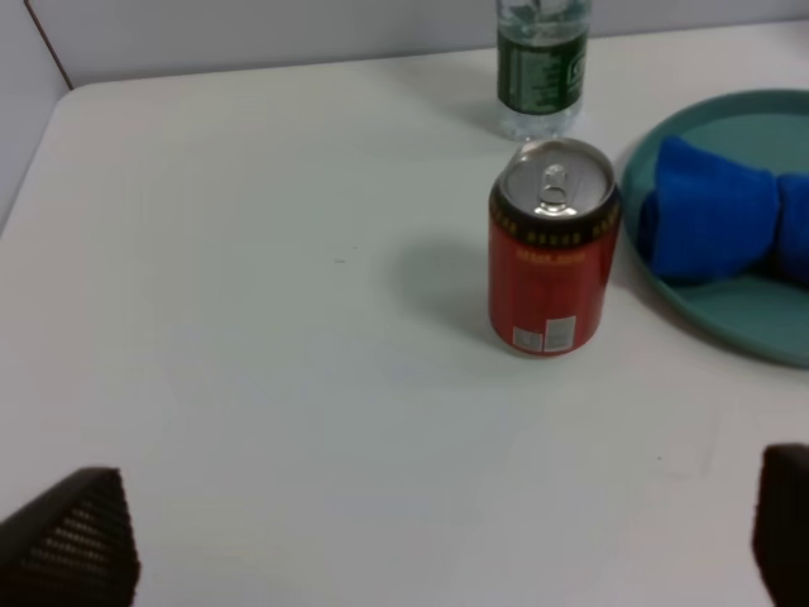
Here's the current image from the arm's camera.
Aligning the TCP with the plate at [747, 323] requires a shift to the right.
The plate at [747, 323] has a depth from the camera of 0.470 meters.
